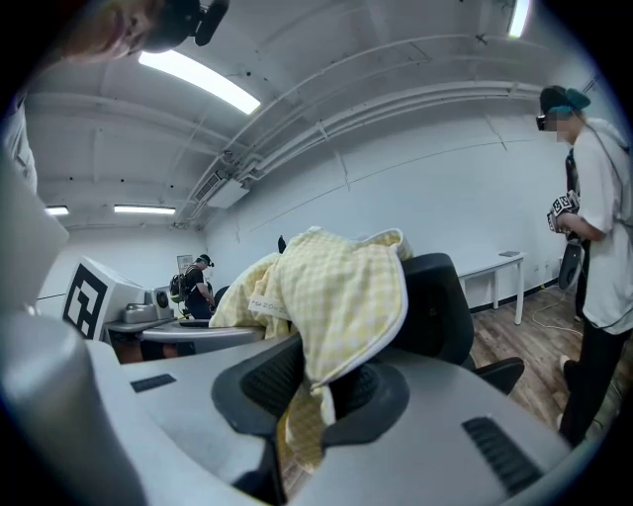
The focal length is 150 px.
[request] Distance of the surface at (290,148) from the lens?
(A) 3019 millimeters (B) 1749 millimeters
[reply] (B)
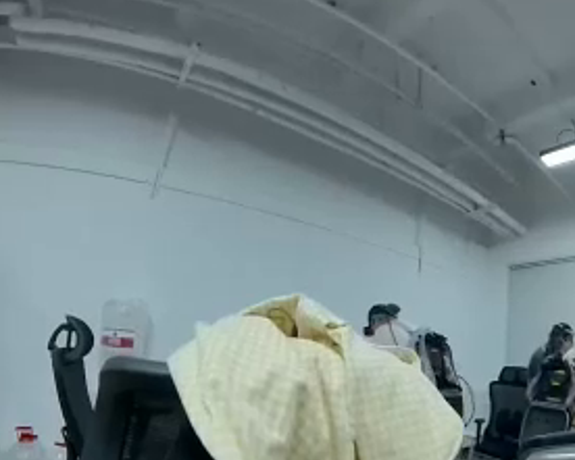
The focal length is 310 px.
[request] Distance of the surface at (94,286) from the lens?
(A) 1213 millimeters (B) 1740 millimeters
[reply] (B)
